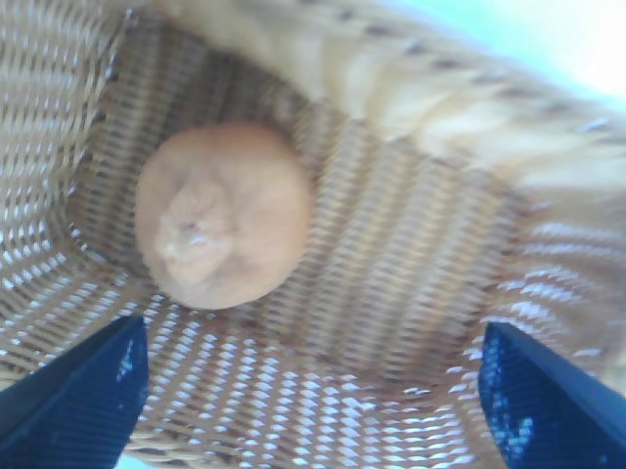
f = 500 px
Camera distance of pixel (452,259) (cm)? Just the number. 25.5
Camera distance of pixel (77,114) (cm)? Just the number. 24.0
Camera distance of pixel (370,306) (cm)? Just the number. 26.2
Camera distance of pixel (317,270) (cm)? Just the number. 25.9
Camera distance of pixel (287,21) (cm)? Just the number. 16.9
Camera distance of pixel (481,294) (cm)? Just the number. 25.8
Measure the straight-line distance from pixel (481,294) to pixel (370,306). I need it in cm. Just the number. 5.7
